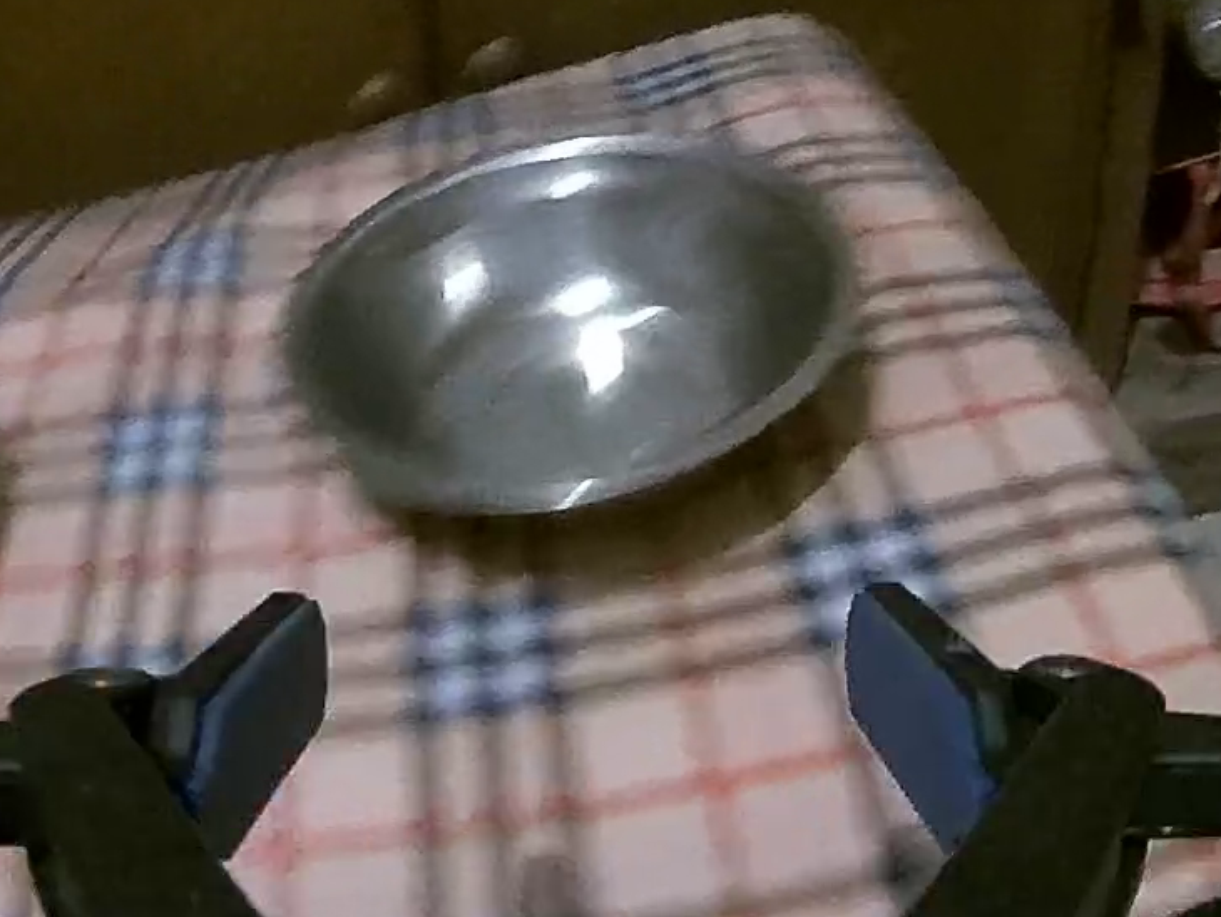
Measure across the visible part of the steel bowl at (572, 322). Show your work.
True size ≈ 16.1 cm
Edge pixels: (299, 396), (849, 258)
Apparent size = √((849 − 299)² + (396 − 258)²) = 567 px
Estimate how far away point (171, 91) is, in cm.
61.4
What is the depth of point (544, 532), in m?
0.343
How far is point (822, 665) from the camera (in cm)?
29.3
